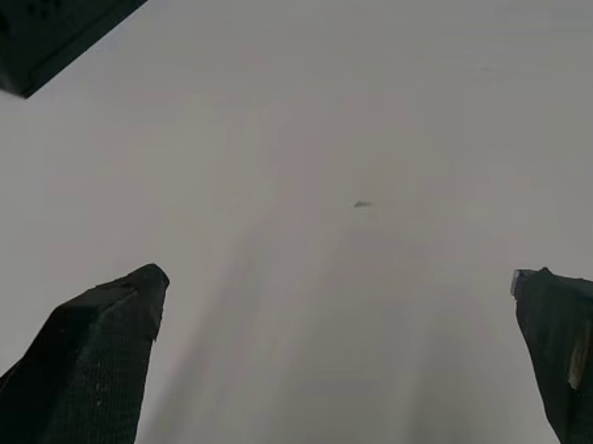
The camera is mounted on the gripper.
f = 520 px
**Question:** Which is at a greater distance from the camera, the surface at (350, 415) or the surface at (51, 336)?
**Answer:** The surface at (350, 415), it's more distant.

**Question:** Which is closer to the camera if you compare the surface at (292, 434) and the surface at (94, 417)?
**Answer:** The surface at (94, 417), by the look of it.

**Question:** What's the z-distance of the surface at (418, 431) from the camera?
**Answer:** Close to 144 mm.

